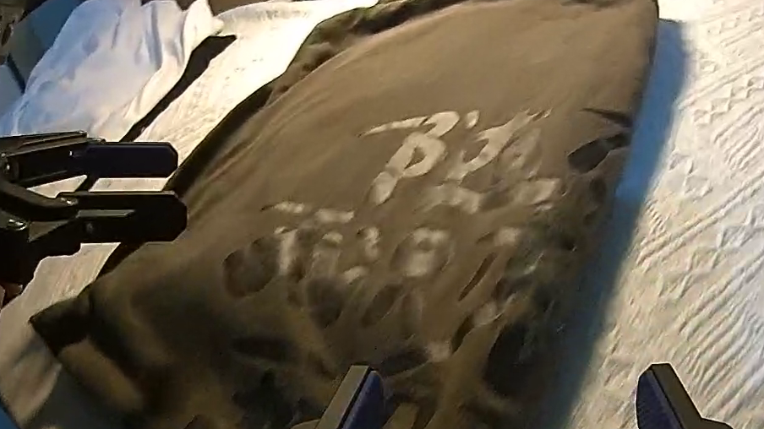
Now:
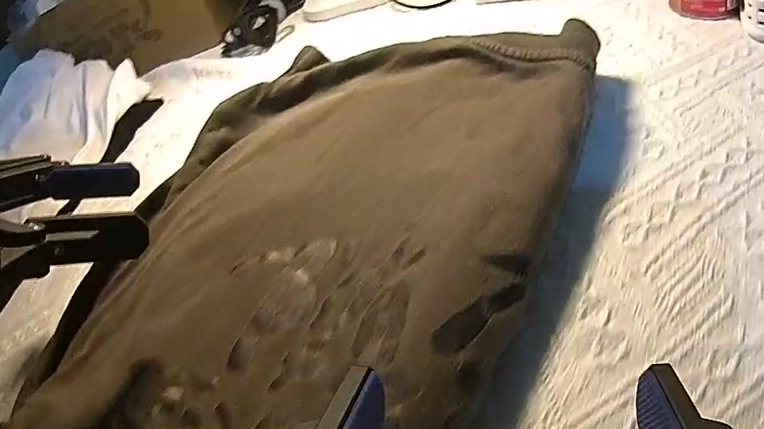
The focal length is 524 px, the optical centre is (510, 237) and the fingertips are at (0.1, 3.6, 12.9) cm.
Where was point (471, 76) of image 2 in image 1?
[556, 4]
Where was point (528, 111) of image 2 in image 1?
[611, 28]
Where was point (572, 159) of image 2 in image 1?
[650, 61]
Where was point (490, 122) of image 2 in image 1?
[580, 35]
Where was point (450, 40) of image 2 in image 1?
out of view
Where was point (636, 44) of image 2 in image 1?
out of view
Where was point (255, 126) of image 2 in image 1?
[353, 43]
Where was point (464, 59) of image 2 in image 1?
out of view
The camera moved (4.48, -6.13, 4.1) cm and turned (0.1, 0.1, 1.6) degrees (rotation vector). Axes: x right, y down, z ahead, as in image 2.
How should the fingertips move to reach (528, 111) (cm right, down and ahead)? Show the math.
In image 1: (611, 28)
Lens distortion: too large to triangulate
Estimated depth ~ 23.2 cm
Right of the camera = (x - centre x) * depth / focal length = (528 - 510) * 23.2 / 524 = 0.8 cm
Down from the camera = (y - centre y) * depth / focal length = (111 - 237) * 23.2 / 524 = -5.6 cm
From the fingertips = (right, down, depth) - fingertips = (0.8, -5.6, 23.2) - (0.1, 3.6, 12.9) = (0.7, -9.2, 10.3) cm
Would the fingertips close on that exact spot? no
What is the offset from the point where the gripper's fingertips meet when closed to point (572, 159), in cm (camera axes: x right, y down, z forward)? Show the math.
In image 1: (650, 61)
Lens distortion: too large to triangulate
Estimated depth ~ 21.4 cm
Right of the camera = (x - centre x) * depth / focal length = (572 - 510) * 21.4 / 524 = 2.5 cm
Down from the camera = (y - centre y) * depth / focal length = (159 - 237) * 21.4 / 524 = -3.2 cm
From the fingertips = (right, down, depth) - fingertips = (2.5, -3.2, 21.4) - (0.1, 3.6, 12.9) = (2.4, -6.8, 8.5) cm
Would the fingertips close on that exact spot? no
